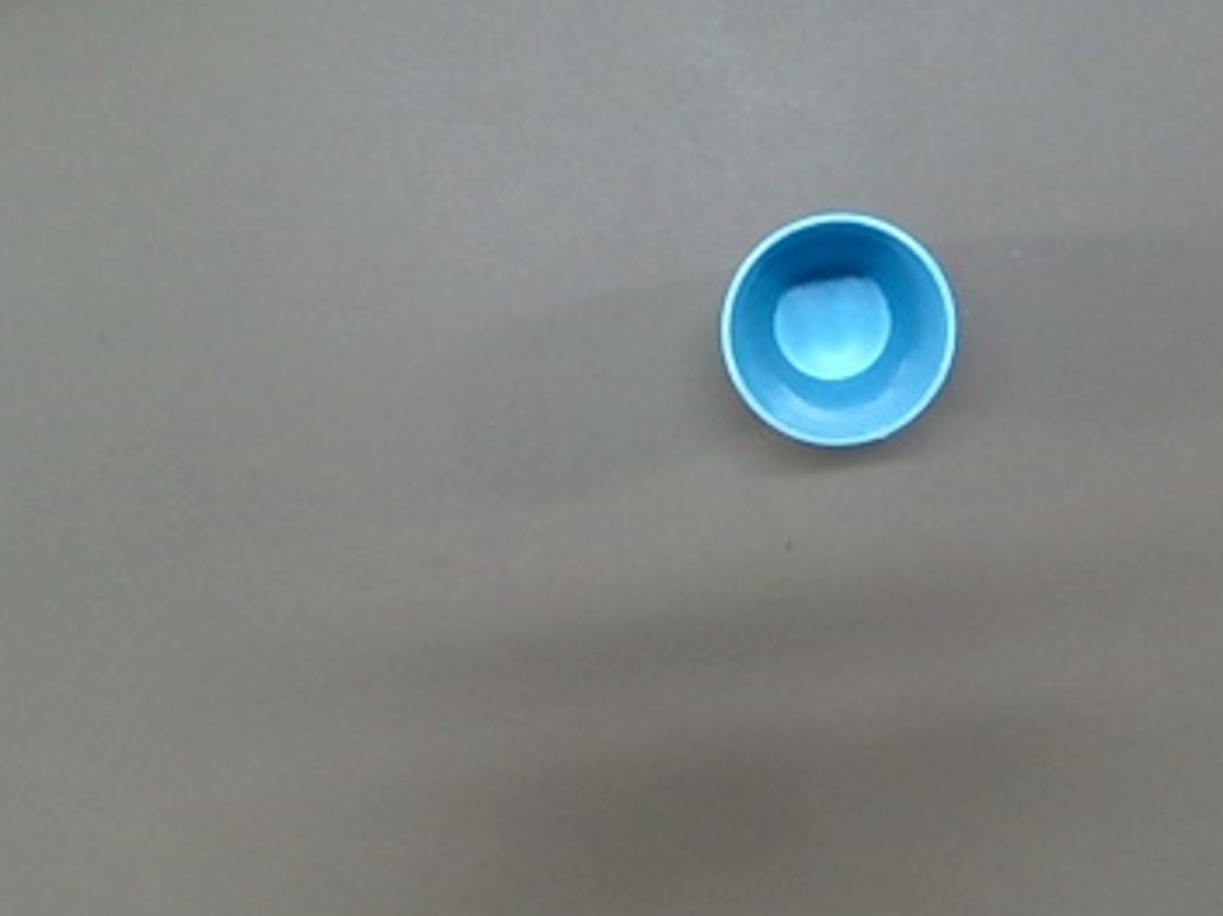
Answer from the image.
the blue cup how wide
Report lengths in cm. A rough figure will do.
9

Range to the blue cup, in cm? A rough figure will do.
57

